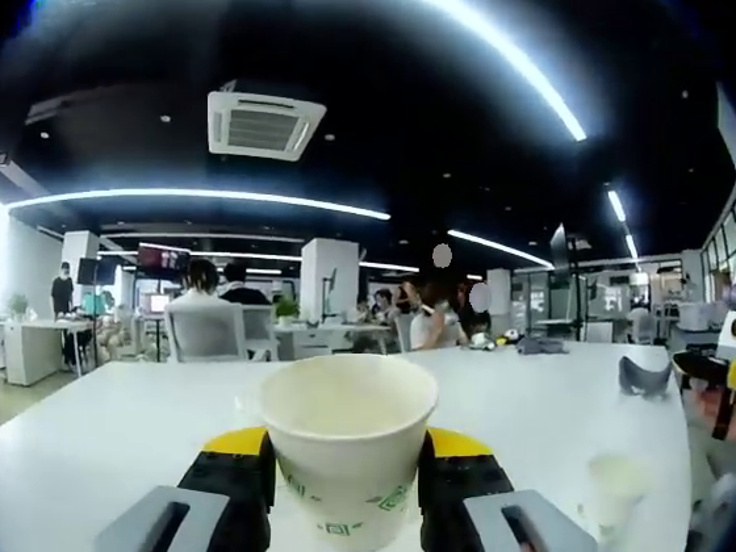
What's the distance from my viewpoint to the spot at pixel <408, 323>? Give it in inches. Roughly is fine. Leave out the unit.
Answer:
73
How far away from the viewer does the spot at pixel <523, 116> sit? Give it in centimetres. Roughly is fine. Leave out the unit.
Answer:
197
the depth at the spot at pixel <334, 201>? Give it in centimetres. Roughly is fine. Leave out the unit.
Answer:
394
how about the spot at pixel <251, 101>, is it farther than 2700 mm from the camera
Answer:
Nope.
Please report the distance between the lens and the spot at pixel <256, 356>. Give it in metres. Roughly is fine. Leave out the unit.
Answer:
1.41
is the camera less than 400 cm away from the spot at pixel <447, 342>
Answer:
Yep.
